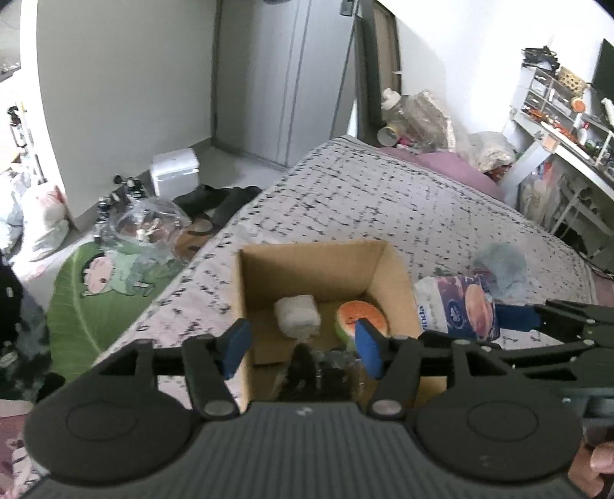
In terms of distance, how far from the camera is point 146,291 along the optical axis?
2.675 feet

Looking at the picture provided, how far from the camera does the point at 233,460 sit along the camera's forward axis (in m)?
0.043

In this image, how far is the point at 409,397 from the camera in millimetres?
63

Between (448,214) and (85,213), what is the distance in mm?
1278

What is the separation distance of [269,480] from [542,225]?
1.177 metres

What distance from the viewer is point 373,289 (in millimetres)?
314

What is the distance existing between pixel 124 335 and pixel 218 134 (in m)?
1.486

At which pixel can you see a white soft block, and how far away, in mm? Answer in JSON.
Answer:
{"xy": [297, 316], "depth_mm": 281}

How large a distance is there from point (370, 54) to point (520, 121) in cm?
52.0

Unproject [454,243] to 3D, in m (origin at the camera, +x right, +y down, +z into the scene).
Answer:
(0.264, -0.022, 0.448)

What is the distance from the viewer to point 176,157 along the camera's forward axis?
45.16 inches

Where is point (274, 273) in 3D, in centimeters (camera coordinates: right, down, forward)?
(-2.8, 1.6, 28.0)

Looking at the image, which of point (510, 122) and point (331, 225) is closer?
point (331, 225)

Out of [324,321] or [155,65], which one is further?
[155,65]

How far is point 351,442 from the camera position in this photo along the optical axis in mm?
48

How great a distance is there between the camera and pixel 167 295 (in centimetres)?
30.6

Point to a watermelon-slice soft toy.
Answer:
(358, 314)

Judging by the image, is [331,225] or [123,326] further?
[123,326]

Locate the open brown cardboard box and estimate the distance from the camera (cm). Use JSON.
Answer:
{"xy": [399, 276], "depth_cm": 26.2}

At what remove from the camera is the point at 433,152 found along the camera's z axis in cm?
73.2
